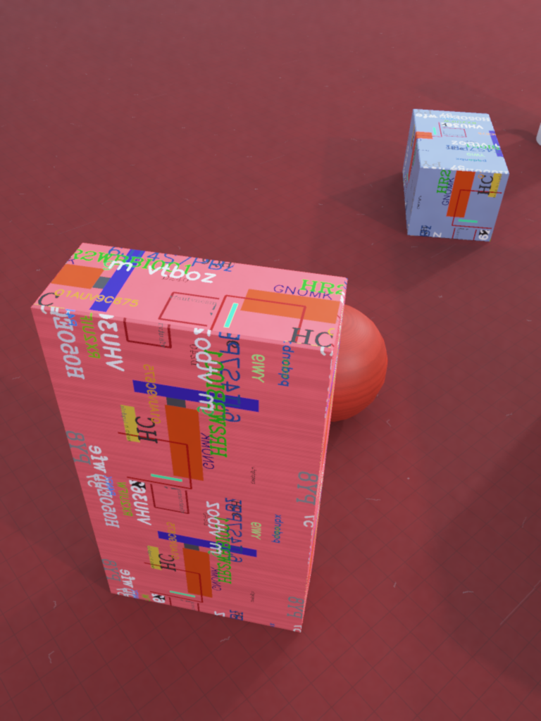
* **far object the box at [453, 175] vs point [297, 358]:** The box at [453, 175].
* **camera depth of point [193, 175]:** 62.9 centimetres.
* **depth to point [480, 116]:** 59.3 centimetres.
* **3D dist point [168, 510] to the box at [453, 175]:** 38.3 centimetres.
* **3D dist point [297, 358] to point [480, 116]:** 50.1 centimetres.
* **point [188, 72] depth from viewpoint:** 85.2 centimetres.
* **point [137, 48] distance to camera:** 92.2 centimetres.
